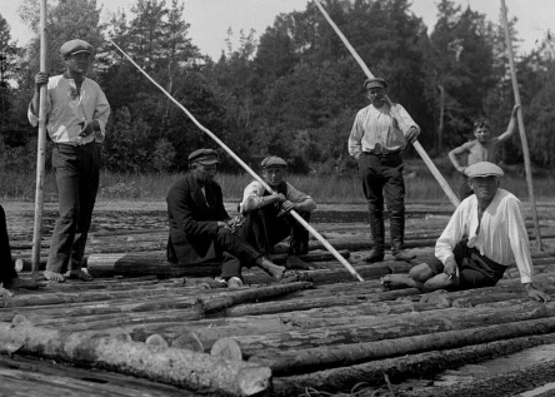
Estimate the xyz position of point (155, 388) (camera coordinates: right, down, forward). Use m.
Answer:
(-0.51, 0.80, 3.96)

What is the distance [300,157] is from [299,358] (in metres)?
45.9

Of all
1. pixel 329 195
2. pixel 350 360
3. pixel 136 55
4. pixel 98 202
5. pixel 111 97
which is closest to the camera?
pixel 350 360

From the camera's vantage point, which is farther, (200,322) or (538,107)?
(538,107)

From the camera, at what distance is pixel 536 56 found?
7551cm

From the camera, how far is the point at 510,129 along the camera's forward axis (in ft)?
32.8

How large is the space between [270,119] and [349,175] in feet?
56.8

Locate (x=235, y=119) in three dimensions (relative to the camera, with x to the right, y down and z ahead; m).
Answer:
(-2.25, -4.22, 51.05)

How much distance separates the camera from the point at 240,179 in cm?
2985

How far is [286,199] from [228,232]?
1083mm

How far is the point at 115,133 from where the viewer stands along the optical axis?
40745 millimetres

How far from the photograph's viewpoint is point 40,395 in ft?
12.5

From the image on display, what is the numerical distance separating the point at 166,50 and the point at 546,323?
5151 centimetres

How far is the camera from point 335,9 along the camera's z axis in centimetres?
7650

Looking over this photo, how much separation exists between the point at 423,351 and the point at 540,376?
2.02 ft

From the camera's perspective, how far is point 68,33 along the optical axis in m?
41.4

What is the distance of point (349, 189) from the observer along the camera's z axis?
3115 cm

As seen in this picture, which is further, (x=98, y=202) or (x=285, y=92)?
(x=285, y=92)

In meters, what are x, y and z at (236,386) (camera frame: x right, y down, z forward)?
(-0.16, 0.75, 3.80)

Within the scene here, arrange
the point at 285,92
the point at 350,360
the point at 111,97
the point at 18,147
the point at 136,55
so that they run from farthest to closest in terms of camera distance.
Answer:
the point at 285,92
the point at 136,55
the point at 111,97
the point at 18,147
the point at 350,360

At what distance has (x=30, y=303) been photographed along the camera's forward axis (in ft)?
18.9

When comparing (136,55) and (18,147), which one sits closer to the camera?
(18,147)

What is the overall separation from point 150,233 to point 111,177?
1820cm
